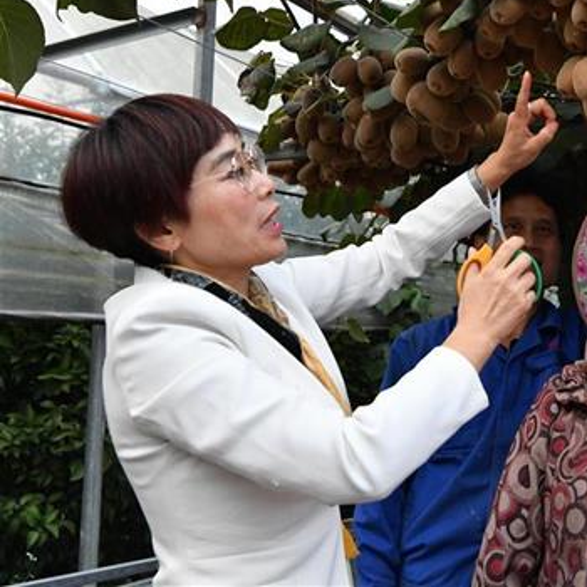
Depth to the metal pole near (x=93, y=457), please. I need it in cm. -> 397.8 cm
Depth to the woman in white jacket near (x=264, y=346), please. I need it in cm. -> 229.6 cm
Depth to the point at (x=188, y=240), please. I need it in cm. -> 234.9 cm
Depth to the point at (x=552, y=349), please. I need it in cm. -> 306.6 cm
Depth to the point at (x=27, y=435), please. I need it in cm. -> 492.8 cm
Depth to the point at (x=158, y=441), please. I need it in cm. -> 222.9 cm
